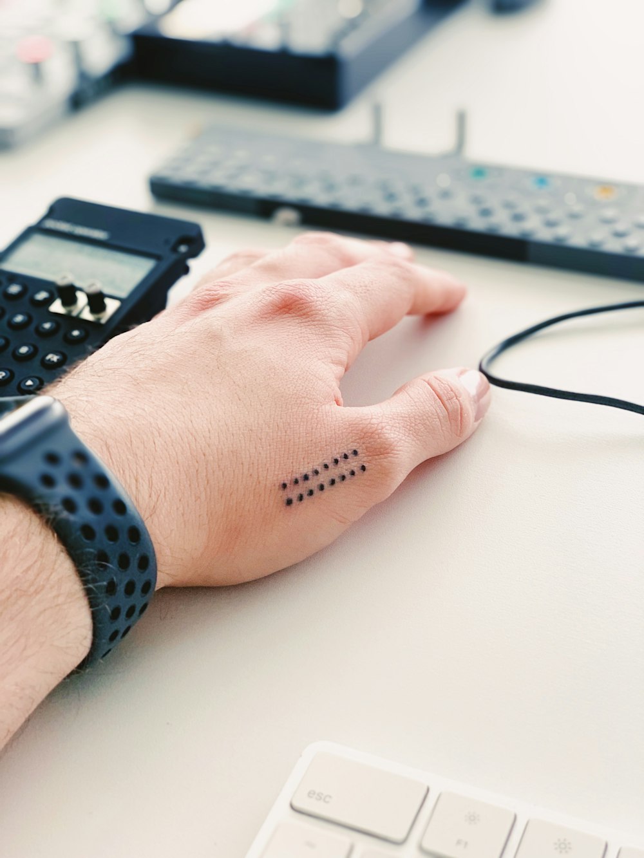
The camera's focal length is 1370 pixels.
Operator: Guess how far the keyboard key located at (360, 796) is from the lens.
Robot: 262 millimetres
